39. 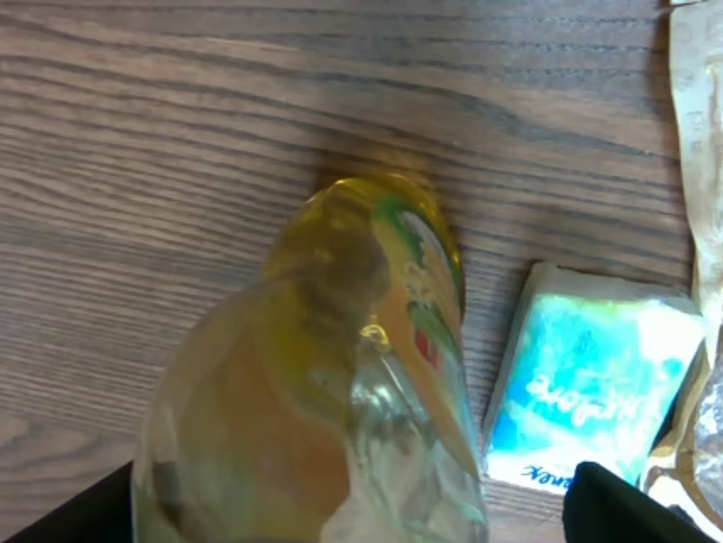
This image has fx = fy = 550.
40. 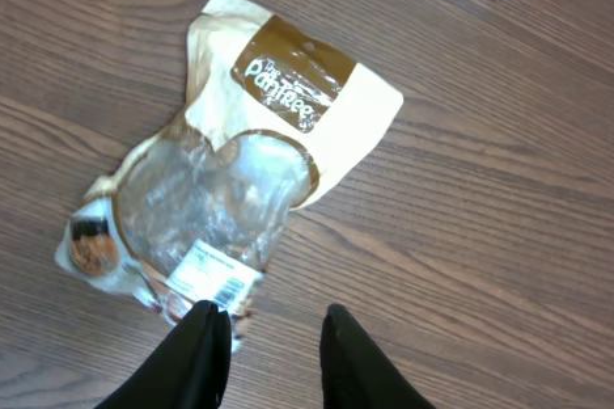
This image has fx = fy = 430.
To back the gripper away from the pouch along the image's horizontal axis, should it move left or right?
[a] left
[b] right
[b]
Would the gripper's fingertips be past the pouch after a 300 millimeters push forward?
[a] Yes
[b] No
[a]
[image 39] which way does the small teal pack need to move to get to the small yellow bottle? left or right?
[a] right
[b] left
[b]
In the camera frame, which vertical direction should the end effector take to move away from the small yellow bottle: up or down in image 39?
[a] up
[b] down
[b]
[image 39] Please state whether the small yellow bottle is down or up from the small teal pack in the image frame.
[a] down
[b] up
[a]
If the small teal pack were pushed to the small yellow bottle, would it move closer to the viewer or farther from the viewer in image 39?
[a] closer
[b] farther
[a]
